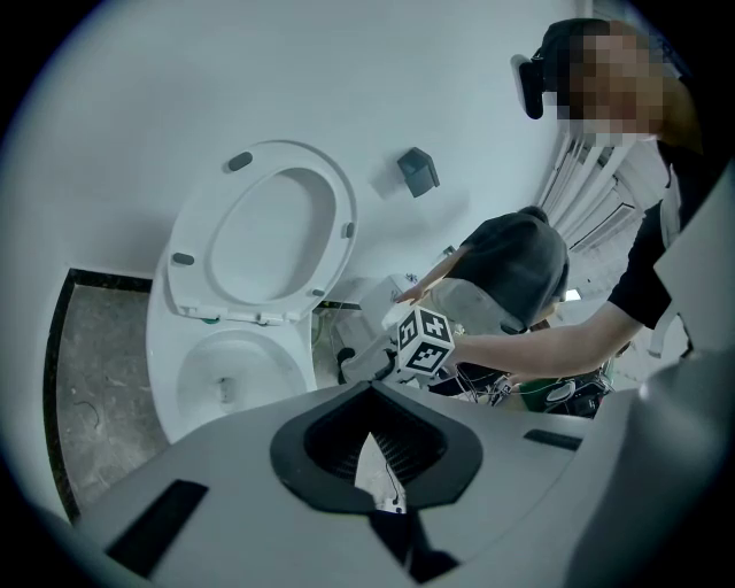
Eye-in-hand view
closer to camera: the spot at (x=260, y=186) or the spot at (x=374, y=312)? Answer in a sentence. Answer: The nearer one is the spot at (x=260, y=186).
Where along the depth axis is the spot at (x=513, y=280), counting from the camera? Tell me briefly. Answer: Roughly 47.9 cm from the viewpoint.
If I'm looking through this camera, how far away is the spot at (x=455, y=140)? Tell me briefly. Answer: 59.3 cm from the camera.
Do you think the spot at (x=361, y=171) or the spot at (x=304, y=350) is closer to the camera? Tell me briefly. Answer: Should be the spot at (x=304, y=350).
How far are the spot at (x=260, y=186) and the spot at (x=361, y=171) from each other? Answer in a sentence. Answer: It comes to 48.4 cm.
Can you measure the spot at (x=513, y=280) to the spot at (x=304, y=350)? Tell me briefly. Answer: Roughly 71.7 cm in a straight line.
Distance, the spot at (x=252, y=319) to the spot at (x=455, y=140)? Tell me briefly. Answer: Looks like 106.5 cm.
